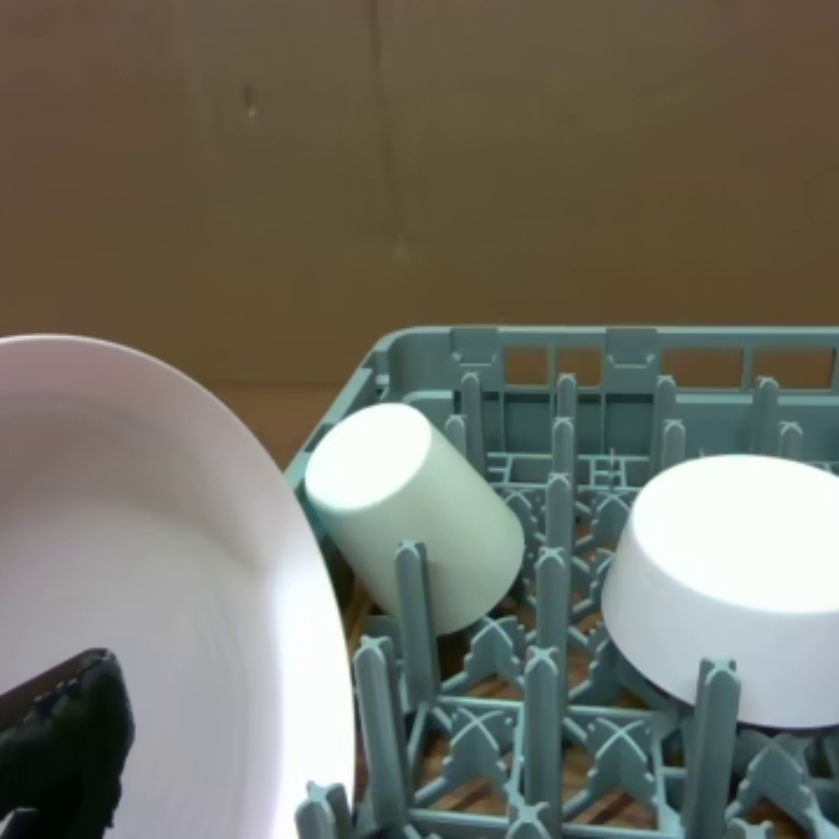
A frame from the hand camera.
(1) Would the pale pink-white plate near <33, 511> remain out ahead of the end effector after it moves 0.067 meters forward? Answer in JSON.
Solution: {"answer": true}
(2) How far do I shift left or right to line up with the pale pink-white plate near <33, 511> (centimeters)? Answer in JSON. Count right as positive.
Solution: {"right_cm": -11.3}
